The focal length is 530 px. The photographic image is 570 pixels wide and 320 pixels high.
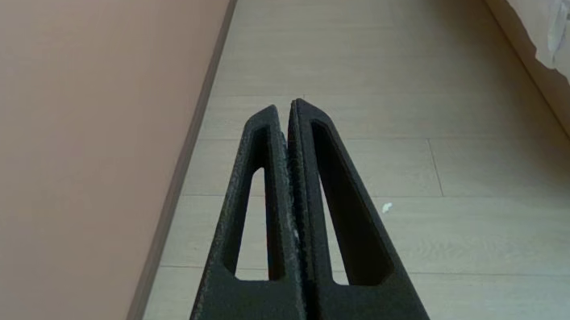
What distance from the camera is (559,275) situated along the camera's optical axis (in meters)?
0.954

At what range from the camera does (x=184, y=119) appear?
3.990 ft

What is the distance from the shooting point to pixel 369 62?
61.29 inches

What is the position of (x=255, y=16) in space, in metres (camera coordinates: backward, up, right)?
(-1.856, 0.515, -0.109)

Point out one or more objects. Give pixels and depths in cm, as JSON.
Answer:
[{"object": "pale wood floor", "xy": [366, 48], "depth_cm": 162.9}]

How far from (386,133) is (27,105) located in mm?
911

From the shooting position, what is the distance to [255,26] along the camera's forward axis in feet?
5.893

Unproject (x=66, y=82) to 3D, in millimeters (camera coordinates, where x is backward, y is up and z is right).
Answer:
(-636, 98, -276)

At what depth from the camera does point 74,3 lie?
0.663 m

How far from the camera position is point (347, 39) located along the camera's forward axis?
168.4 cm

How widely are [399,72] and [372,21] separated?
34.0 cm

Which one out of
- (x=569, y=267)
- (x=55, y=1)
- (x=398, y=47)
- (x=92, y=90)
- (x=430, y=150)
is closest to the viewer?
(x=55, y=1)

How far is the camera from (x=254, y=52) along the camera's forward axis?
1.639 m

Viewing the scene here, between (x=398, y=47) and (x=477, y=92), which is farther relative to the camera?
(x=398, y=47)

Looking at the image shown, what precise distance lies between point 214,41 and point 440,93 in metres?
0.661

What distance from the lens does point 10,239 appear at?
0.511m

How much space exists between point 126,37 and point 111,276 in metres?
0.390

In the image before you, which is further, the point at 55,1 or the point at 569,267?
the point at 569,267
